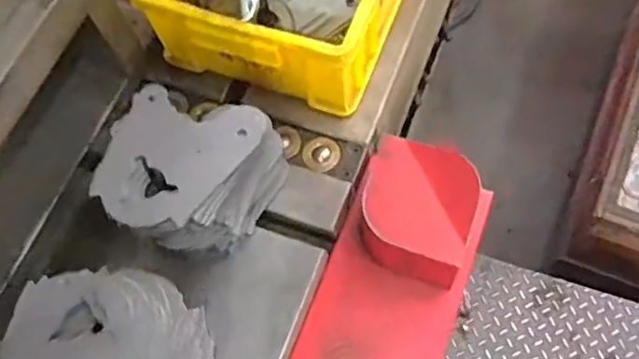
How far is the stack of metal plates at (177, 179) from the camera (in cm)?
61.9
